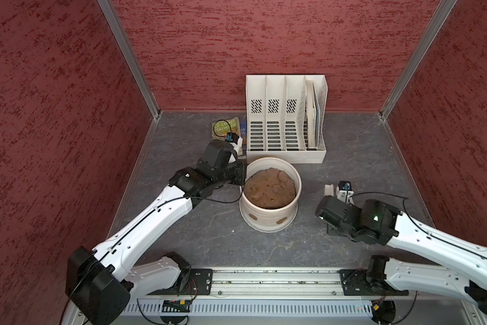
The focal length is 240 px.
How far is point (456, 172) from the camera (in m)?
0.82
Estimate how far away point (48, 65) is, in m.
0.63
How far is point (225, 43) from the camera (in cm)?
97.6
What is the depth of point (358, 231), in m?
0.51
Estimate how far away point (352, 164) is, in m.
1.05
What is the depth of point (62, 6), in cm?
68.0
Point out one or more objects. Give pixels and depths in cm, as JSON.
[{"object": "white file organizer rack", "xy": [287, 115], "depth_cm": 116.4}, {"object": "books in organizer", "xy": [313, 111], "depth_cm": 91.8}, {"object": "aluminium mounting rail", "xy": [231, 287], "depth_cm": 75.3}]
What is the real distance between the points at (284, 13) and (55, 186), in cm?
90.1
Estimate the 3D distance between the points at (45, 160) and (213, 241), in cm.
54.7
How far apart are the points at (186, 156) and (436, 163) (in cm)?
101.8
